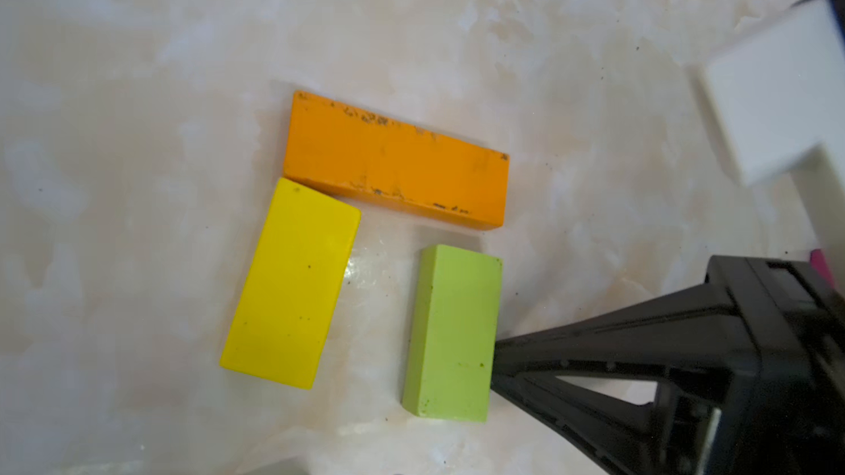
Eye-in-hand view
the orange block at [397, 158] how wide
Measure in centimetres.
3.0 centimetres

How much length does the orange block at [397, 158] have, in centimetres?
8.5 centimetres

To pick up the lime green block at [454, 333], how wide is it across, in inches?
1.3 inches

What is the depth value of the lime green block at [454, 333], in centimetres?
14.2 centimetres

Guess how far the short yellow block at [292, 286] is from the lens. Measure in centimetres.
12.5 centimetres

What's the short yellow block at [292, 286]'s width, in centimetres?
2.9 centimetres

